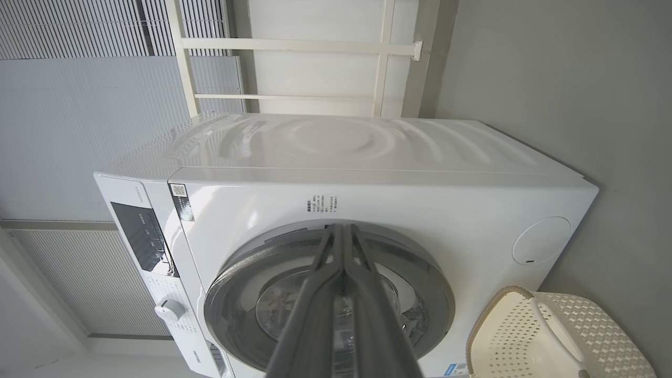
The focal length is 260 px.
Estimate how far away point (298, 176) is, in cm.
38.6
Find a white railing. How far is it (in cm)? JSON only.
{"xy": [381, 49], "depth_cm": 96.6}
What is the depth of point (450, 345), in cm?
56.8
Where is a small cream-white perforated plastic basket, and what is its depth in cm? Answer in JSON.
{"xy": [526, 347], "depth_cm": 51.5}
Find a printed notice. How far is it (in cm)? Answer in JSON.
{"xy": [321, 203], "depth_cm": 38.1}
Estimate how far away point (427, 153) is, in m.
0.47
